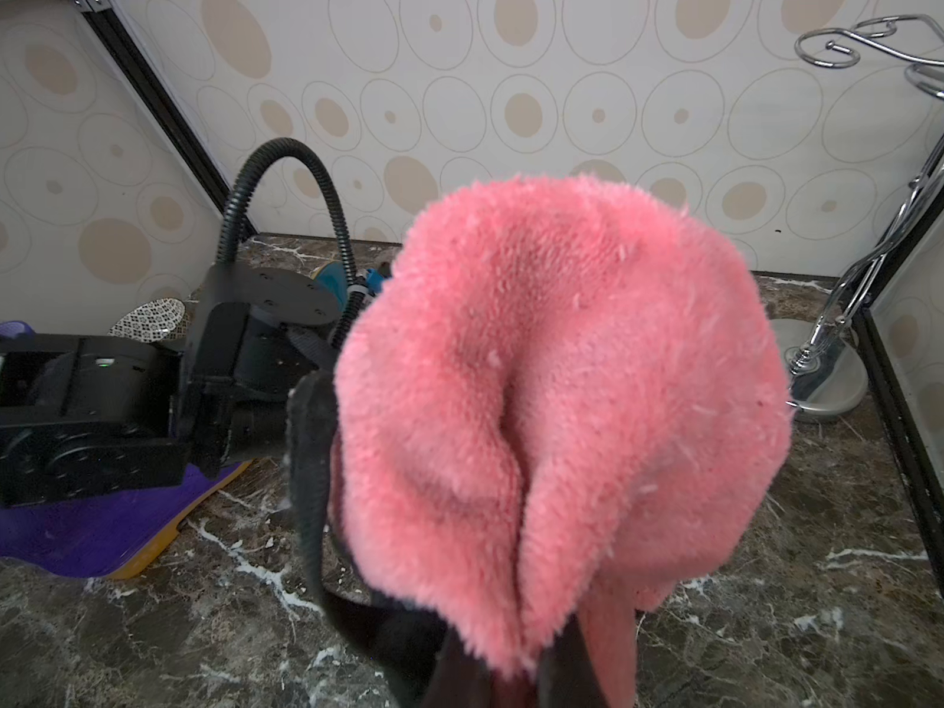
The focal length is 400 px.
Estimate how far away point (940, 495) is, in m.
0.446
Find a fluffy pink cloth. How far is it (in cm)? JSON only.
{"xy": [565, 419], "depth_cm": 7.2}
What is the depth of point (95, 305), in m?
0.669
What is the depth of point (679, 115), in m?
0.540
